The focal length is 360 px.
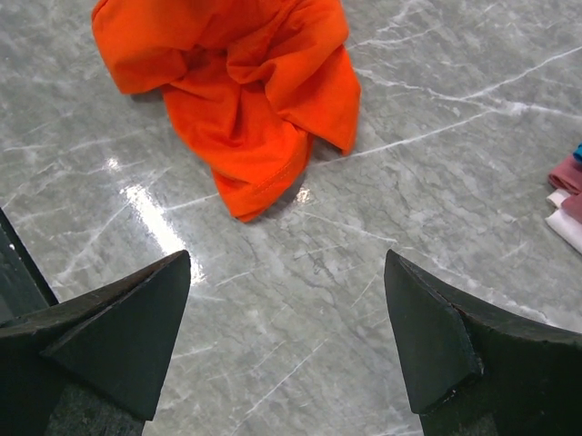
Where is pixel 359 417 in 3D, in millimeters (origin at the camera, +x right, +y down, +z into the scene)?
(49, 161, 284)

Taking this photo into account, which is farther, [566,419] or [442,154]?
[442,154]

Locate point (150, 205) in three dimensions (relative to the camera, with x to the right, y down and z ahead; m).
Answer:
(-0.133, -0.009, 0.323)

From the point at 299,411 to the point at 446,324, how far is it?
242 mm

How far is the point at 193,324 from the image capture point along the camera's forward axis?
0.302 metres

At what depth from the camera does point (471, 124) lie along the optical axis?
1.064ft

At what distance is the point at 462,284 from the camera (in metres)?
0.299

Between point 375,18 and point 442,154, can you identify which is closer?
point 442,154

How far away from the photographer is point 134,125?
337 millimetres

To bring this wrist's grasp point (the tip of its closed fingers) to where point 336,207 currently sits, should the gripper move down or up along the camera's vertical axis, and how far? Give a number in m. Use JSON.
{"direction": "up", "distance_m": 0.026}

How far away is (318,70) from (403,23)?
12.5 centimetres

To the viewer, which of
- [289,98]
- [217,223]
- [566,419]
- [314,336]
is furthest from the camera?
[217,223]

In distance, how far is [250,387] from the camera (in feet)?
0.957

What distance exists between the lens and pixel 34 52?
1.169 ft

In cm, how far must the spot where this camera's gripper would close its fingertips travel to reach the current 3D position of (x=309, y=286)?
16.1

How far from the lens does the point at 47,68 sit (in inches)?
13.88

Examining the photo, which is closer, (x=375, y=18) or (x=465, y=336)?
(x=465, y=336)

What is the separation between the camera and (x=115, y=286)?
0.105m

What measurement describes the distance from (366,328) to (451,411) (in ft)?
0.715

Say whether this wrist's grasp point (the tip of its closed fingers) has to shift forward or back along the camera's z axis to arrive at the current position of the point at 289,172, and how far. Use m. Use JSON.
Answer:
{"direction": "forward", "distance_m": 0.140}

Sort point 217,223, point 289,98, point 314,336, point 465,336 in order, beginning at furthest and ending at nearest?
point 217,223 > point 314,336 > point 289,98 > point 465,336

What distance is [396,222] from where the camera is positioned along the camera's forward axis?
0.311 meters

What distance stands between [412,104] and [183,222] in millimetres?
235

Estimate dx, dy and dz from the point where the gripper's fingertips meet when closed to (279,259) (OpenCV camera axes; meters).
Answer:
(-0.011, 0.019, 0.160)

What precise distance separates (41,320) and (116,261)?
257mm

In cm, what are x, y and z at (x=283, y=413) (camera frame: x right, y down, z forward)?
(-1.2, 16.0, 28.7)

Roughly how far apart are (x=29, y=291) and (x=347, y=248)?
283mm
